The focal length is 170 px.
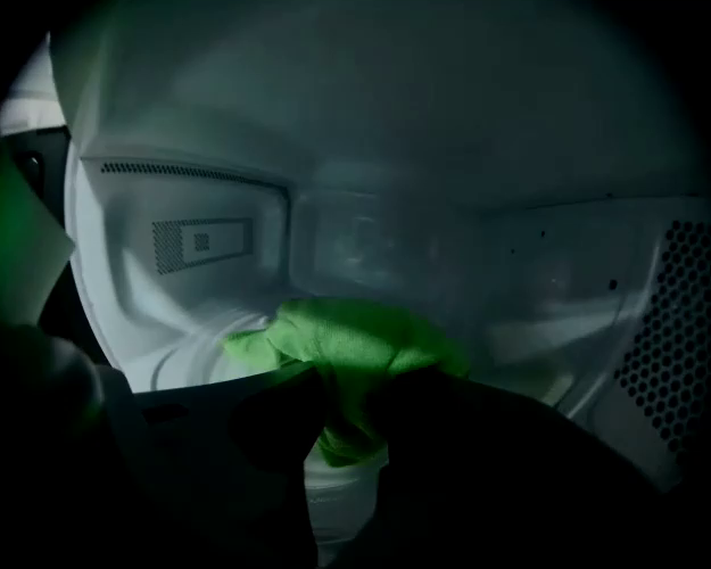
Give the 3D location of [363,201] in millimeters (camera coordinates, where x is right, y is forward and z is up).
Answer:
(11, 220, 113)

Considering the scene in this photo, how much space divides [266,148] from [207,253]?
0.459 ft

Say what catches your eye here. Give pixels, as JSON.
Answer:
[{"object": "green cloth", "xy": [355, 346]}, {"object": "glass plate", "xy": [201, 360]}]

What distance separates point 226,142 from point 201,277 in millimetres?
154

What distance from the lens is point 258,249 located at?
0.244m

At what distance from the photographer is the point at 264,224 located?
23.6 centimetres

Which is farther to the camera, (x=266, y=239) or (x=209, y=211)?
(x=266, y=239)

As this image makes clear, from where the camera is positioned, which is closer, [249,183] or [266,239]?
[249,183]

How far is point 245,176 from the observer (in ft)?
0.528

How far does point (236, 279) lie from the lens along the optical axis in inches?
8.63

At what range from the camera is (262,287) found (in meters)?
0.261

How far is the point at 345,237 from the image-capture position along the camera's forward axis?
250mm

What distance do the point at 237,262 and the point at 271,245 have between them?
0.063 meters

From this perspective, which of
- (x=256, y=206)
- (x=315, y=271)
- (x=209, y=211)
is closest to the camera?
(x=209, y=211)

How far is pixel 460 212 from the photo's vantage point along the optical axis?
0.182 metres

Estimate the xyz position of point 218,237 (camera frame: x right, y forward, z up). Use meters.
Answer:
(-0.172, 0.179, 0.058)

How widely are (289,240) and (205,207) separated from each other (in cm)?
14.3

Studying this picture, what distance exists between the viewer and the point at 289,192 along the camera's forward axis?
0.776 ft
